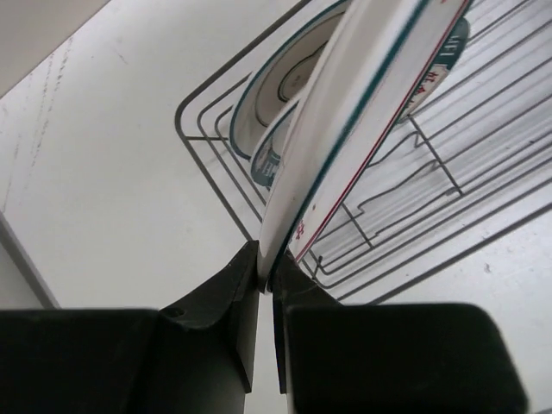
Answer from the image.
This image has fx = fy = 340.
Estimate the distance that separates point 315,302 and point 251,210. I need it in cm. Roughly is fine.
~35 centimeters
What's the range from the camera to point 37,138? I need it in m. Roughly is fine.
0.47 meters from the camera.
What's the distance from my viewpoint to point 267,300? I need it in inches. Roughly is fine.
17 inches, roughly.
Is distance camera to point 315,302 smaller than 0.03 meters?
No.
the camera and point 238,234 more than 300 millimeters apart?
Yes.
